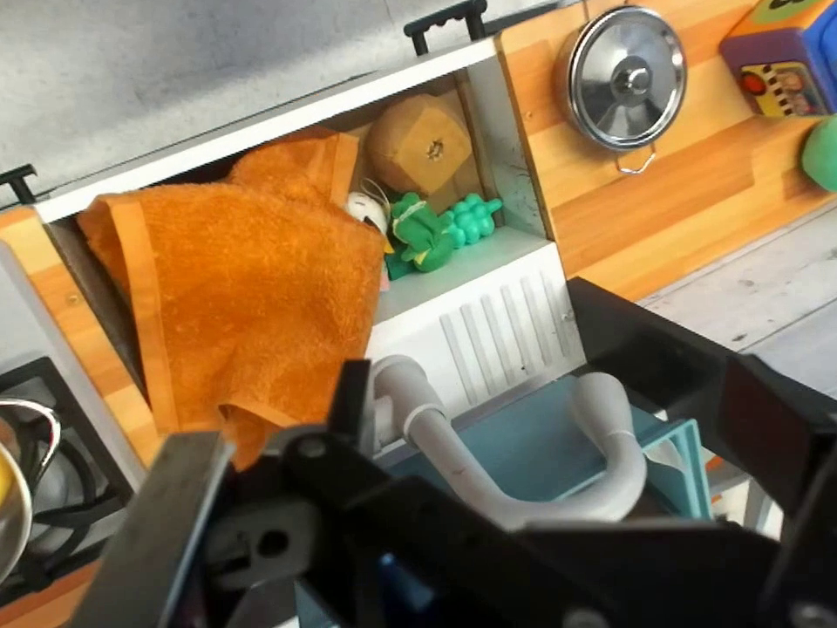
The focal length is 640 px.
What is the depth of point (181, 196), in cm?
39.2
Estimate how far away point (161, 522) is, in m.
0.092
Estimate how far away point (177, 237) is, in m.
0.393
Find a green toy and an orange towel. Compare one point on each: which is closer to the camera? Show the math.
Green toy: pixel (471, 212), depth ~ 54.4 cm
Orange towel: pixel (242, 262), depth ~ 40.7 cm
Depths: 40.7 < 54.4
Closer: orange towel
